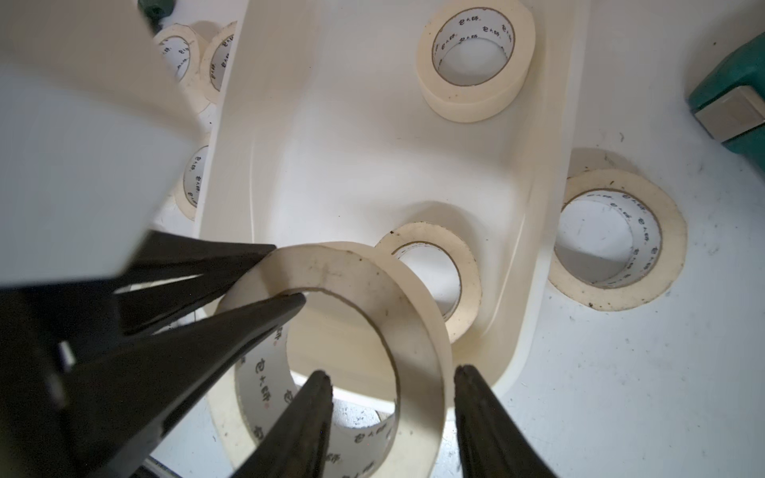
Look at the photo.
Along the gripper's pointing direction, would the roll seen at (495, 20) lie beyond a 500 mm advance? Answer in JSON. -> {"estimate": false}
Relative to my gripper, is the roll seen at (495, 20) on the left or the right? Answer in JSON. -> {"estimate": "right"}
